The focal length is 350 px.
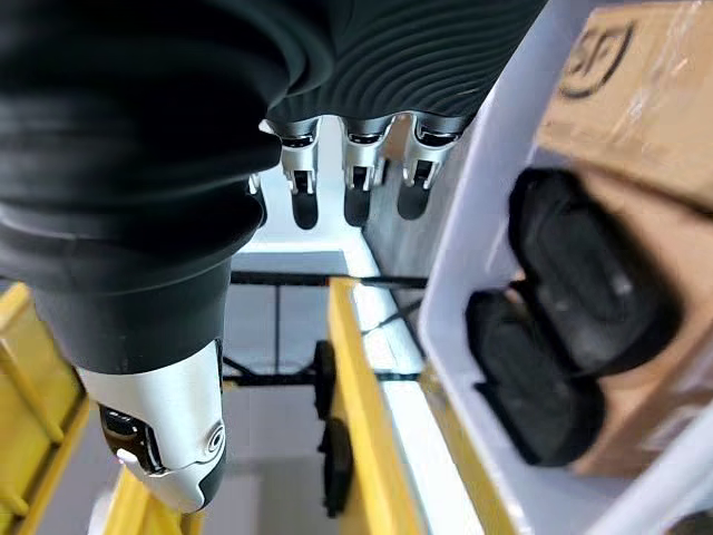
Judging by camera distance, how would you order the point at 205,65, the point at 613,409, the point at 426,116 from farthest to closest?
the point at 613,409
the point at 426,116
the point at 205,65

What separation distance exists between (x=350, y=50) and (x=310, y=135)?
0.263 feet

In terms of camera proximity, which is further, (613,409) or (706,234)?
(613,409)

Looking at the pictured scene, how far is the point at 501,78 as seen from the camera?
398mm

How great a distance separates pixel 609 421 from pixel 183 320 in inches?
16.92

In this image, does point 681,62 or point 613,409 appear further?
point 613,409

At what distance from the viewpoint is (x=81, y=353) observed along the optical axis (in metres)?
0.07

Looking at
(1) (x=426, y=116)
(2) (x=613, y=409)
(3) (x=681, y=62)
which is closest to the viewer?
(1) (x=426, y=116)

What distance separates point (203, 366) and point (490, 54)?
0.09 m

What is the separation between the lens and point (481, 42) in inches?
2.89

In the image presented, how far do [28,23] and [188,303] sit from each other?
4.3cm

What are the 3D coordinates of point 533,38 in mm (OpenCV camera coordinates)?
(206, -262, 374)

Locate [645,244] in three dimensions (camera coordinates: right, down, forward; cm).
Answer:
(26.6, -3.5, 30.5)

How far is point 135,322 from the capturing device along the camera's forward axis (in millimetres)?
62

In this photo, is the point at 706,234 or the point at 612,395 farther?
the point at 612,395

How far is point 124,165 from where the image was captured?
1.86 inches

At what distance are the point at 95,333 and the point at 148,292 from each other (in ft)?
0.04

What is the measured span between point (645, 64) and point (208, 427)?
1.319 feet

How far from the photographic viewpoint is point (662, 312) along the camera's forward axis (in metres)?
0.29

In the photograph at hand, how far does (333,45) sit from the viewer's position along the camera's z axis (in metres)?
0.06

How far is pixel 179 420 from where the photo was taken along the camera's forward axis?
76 mm

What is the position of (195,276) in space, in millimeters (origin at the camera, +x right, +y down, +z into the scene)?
(-25, -1, 62)

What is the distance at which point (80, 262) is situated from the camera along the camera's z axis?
52mm
